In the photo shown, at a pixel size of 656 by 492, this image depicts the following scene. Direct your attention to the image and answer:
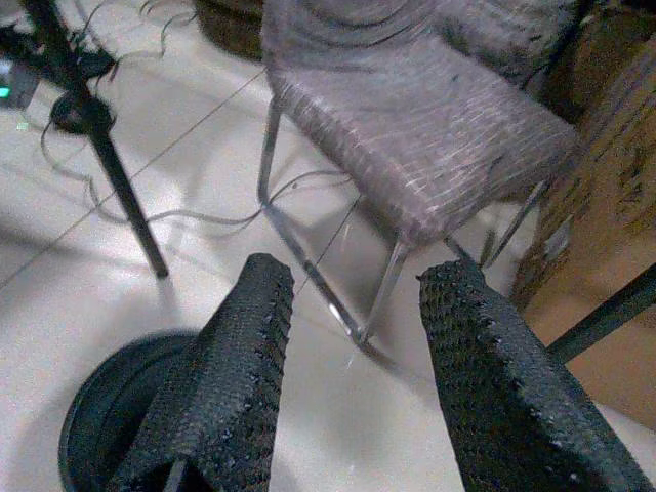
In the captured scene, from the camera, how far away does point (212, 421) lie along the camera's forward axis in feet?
0.183

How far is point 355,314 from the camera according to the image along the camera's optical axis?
0.897 metres

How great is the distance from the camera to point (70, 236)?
0.939 meters

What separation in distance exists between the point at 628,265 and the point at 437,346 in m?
0.627

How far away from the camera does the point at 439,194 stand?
55.7 centimetres

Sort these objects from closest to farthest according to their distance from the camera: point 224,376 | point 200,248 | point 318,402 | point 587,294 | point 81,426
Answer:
point 224,376, point 81,426, point 587,294, point 318,402, point 200,248

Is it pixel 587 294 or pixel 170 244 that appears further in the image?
pixel 170 244

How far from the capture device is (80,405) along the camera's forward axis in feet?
1.692

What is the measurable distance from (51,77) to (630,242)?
0.789 metres

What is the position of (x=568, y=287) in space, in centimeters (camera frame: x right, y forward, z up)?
(39.2, 67.6, -7.7)

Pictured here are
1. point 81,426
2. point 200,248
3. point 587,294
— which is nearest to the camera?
point 81,426

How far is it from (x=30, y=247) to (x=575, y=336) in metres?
1.040

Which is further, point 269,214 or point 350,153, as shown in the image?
point 269,214

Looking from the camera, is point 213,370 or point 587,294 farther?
point 587,294

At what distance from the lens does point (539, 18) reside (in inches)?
36.58

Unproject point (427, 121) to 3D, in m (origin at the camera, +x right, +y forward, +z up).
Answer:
(0.158, 0.653, 0.185)

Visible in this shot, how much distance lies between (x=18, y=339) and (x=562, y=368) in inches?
38.20

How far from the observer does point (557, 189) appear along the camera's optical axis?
1.048 m

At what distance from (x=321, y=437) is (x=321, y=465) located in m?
0.046

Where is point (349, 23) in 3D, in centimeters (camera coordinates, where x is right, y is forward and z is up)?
(3.9, 73.5, 38.2)

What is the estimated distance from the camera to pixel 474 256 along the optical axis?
1.023 metres

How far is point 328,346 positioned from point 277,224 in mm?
325

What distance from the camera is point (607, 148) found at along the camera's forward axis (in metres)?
0.828
